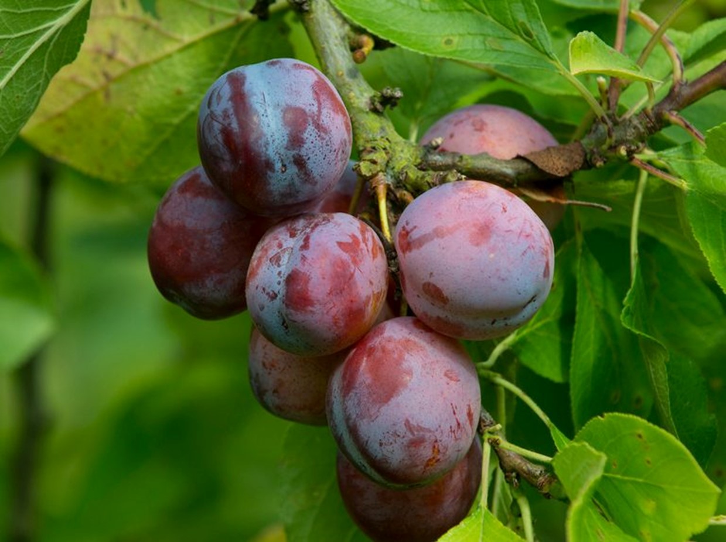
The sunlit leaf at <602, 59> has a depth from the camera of 0.375 m.
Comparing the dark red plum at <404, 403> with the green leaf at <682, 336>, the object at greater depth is the green leaf.
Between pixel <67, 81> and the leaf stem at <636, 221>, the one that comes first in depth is the leaf stem at <636, 221>.
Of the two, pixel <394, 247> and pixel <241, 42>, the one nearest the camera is pixel <394, 247>.
